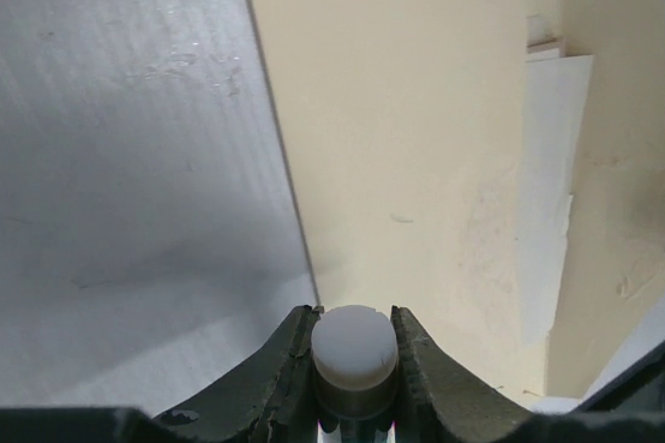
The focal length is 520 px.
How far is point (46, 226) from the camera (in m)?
0.124
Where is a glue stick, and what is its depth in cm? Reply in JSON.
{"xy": [354, 351], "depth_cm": 10.5}
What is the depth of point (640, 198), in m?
0.210
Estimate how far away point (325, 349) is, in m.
0.105
